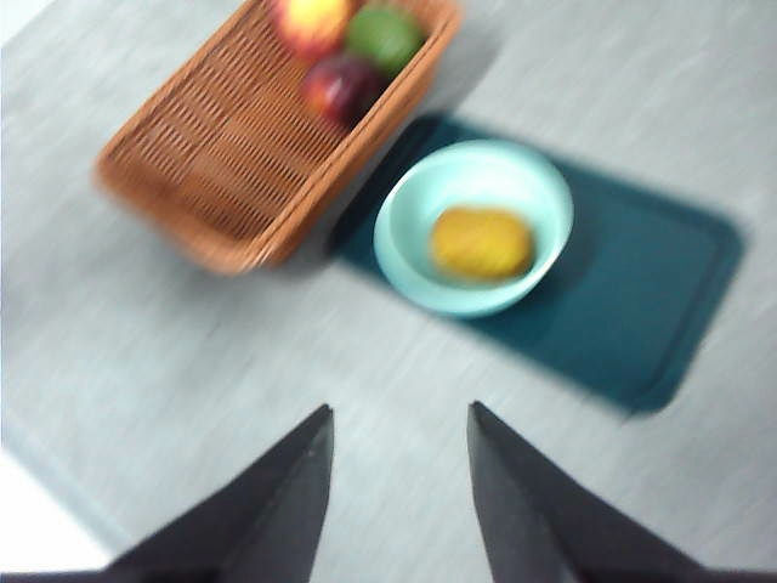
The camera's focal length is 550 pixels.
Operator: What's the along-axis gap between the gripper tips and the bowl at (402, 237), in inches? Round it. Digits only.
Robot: 10
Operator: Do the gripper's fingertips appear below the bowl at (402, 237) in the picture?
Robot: yep
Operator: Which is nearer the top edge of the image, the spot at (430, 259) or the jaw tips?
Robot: the spot at (430, 259)
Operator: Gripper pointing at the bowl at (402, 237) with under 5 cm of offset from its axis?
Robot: yep
